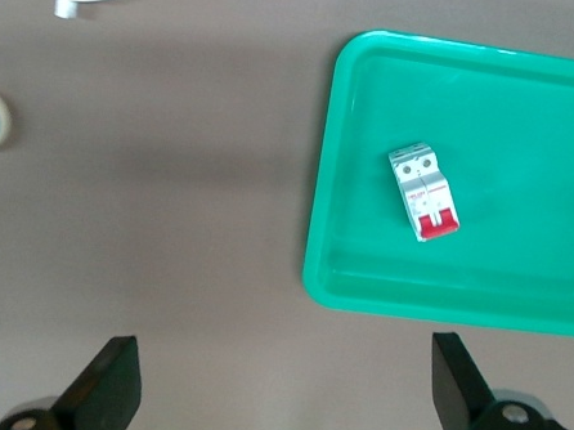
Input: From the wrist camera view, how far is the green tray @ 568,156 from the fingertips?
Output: 15.3 in
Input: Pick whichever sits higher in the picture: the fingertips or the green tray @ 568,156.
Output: the green tray @ 568,156
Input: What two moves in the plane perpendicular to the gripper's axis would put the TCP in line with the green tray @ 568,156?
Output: 9.7 in right, then 1.2 in up
